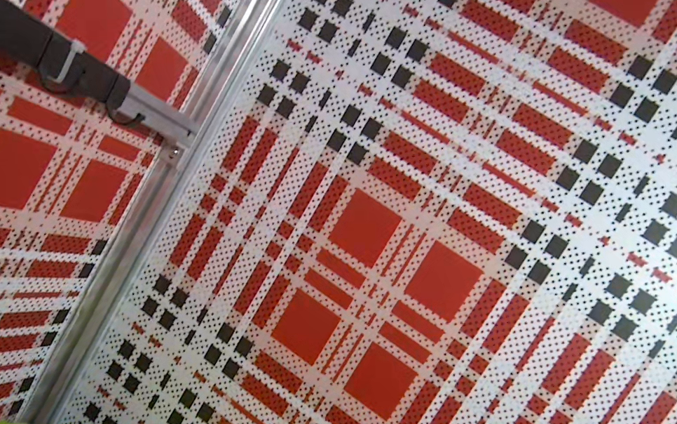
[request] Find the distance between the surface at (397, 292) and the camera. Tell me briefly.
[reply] The camera is 23.2 inches from the surface at (397, 292).
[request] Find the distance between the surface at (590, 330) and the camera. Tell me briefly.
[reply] The camera is 21.8 inches from the surface at (590, 330).
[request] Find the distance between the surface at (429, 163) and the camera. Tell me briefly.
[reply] The camera is 23.7 inches from the surface at (429, 163).
